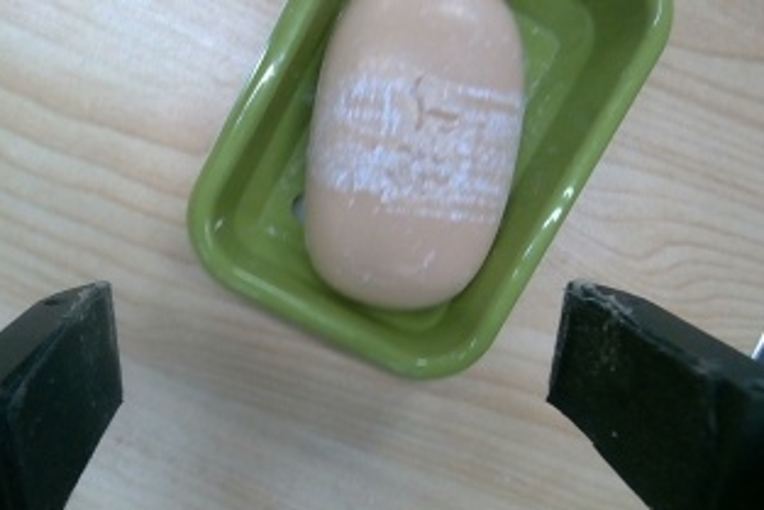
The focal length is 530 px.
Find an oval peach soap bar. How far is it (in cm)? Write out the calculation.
Position in the image: (416, 120)
Edge pixels: (311, 145), (513, 159)
Size in pixels = √((513 − 311)² + (159 − 145)²) = 202 px
Physical size ≈ 5.2 cm
Depth = focal length × physical size ÷ size in pixels = 530 × 5.2 ÷ 202 = 13.6 cm
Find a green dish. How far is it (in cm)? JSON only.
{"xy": [594, 40], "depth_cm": 15.2}
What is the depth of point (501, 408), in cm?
19.1
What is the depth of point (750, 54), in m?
0.175
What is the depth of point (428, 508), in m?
0.197
